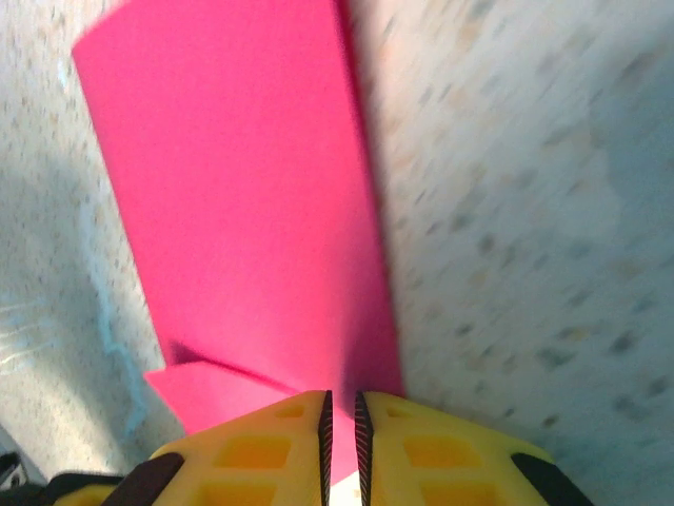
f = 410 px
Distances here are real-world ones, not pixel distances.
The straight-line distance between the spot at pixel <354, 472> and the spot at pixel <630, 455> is 60 millimetres.
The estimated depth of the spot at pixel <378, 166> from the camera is 76 millimetres.
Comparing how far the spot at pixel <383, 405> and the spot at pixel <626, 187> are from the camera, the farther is the spot at pixel <383, 405>.
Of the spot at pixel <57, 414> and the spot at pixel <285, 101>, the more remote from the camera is the spot at pixel <57, 414>.
